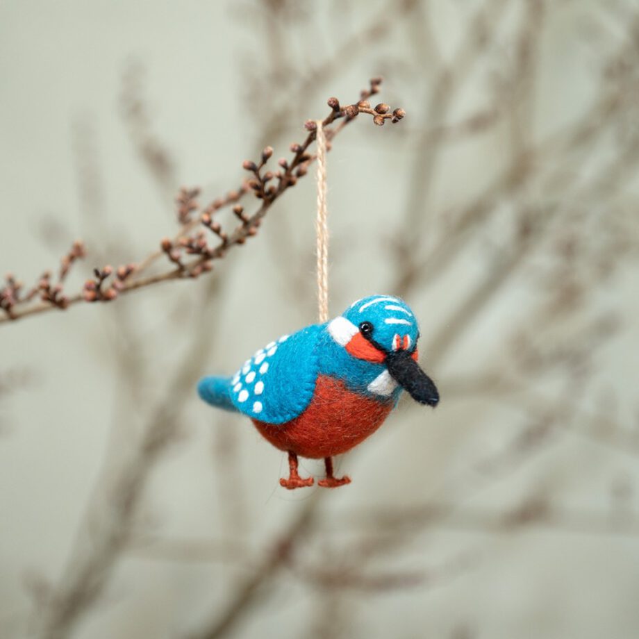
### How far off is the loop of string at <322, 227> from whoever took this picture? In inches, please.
Approximately 17.6 inches

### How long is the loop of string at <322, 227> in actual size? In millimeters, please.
Approximately 92 millimeters

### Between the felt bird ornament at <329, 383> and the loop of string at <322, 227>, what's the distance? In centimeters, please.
Approximately 7.4 centimeters

